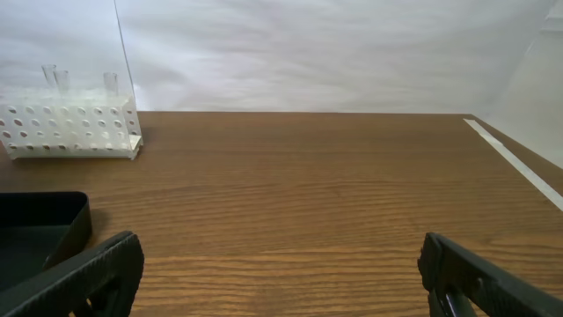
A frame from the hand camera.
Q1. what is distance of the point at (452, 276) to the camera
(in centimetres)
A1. 8.0

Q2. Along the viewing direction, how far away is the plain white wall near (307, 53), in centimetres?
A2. 58.0

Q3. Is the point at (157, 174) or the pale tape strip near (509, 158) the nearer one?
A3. point at (157, 174)

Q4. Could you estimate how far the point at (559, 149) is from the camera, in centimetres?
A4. 53.3

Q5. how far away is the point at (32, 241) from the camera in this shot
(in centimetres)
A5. 30.9

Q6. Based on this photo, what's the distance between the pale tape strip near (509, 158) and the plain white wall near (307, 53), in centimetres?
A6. 42.8

